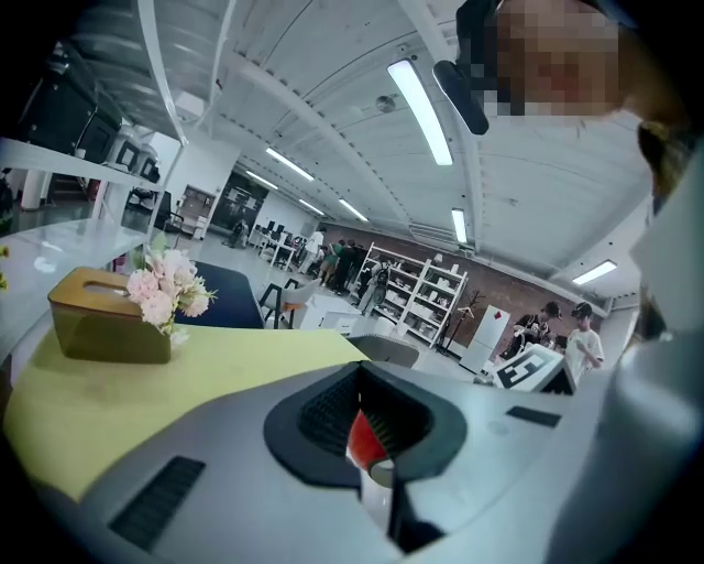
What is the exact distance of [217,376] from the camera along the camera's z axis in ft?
0.738

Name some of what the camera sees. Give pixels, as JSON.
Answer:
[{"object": "apple", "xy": [361, 440]}]

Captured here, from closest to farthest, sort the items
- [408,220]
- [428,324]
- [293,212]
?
[428,324], [408,220], [293,212]

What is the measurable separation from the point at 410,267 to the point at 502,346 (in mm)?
2999

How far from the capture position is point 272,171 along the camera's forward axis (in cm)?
440.2

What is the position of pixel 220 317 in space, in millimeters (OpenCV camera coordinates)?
(-487, 136, 501)

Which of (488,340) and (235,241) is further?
(235,241)

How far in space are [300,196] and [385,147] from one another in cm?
344.2

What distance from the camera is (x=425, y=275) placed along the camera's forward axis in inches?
159.42

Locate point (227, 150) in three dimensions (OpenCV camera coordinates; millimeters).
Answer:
(-3356, -3420, 3057)

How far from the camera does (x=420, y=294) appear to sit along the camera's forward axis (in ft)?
13.196

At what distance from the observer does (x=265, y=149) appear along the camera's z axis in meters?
3.178

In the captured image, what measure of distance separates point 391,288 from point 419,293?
838 mm

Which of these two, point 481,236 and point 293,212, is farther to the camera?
point 293,212

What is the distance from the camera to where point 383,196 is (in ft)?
11.120

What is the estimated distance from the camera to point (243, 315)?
1.912ft

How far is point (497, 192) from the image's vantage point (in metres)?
1.779

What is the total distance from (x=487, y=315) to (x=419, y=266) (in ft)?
6.816
